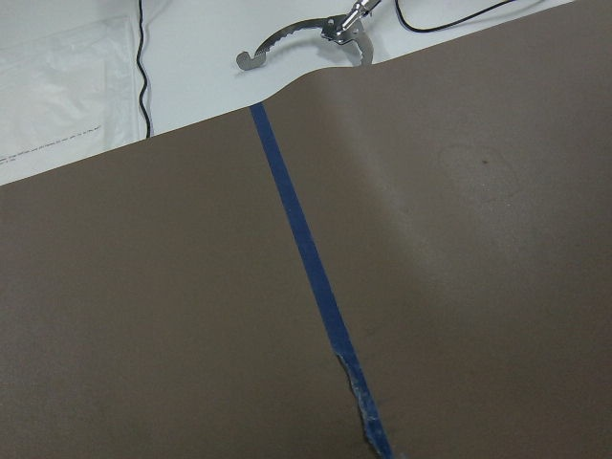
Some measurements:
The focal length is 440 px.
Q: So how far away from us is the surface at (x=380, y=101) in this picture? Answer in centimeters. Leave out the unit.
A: 31.5
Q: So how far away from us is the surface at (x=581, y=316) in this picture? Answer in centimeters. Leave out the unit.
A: 21.7
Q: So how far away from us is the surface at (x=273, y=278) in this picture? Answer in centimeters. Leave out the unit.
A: 25.3
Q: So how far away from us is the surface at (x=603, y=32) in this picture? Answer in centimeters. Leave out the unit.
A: 32.1
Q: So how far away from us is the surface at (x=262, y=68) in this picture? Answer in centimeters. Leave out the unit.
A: 52.3
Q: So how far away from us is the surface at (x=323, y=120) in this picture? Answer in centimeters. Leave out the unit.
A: 31.0
